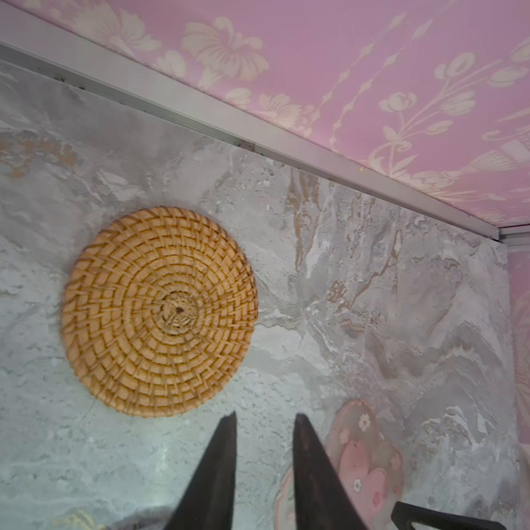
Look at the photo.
Jaw opening for the rattan coaster?
A) 16.0cm
B) 24.3cm
C) 10.5cm
C
